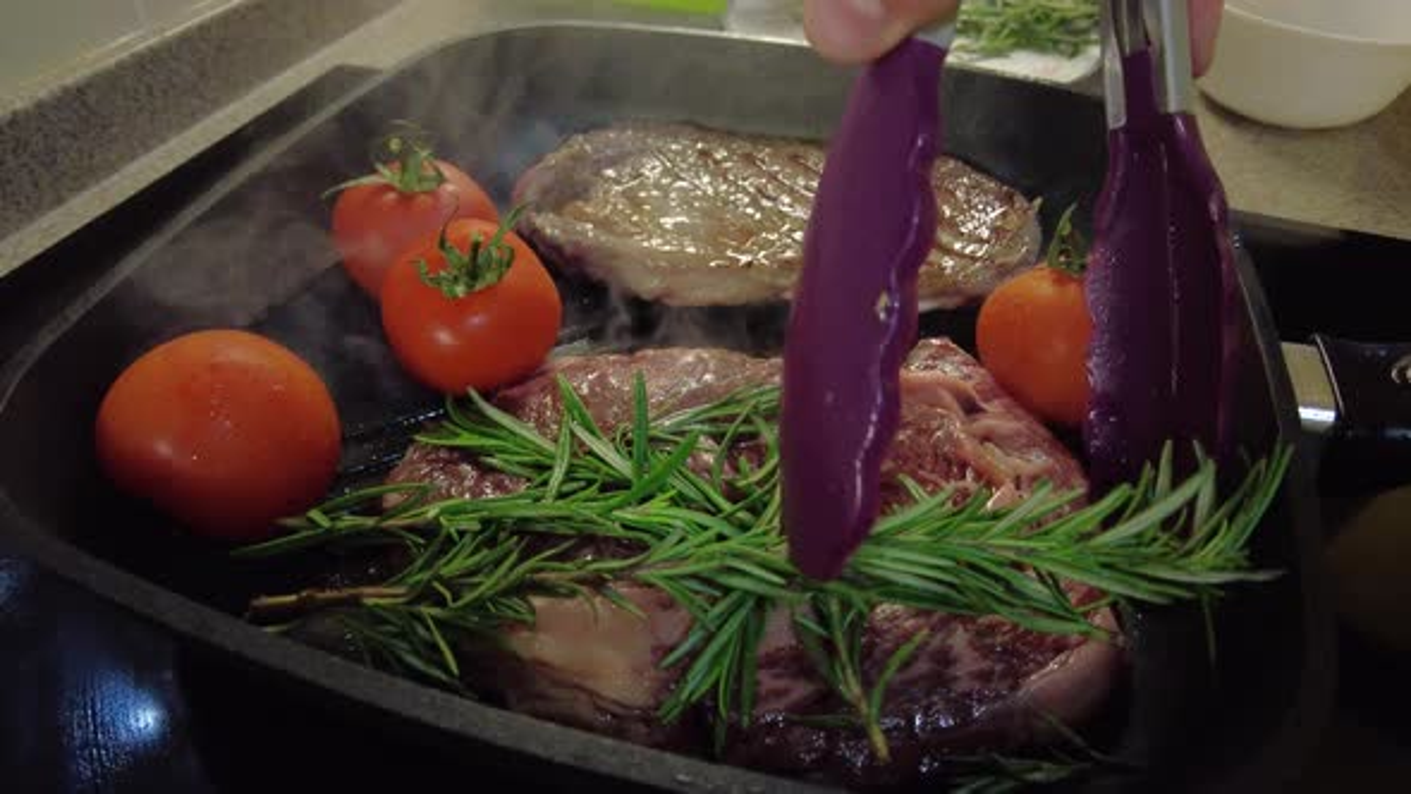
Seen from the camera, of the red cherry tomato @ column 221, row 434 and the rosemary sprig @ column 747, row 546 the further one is the red cherry tomato.
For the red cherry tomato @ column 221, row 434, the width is 5 cm.
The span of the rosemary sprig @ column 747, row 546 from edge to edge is 6 cm.
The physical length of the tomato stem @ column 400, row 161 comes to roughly 3 cm.
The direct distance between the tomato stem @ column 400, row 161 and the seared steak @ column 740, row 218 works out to 9 cm.
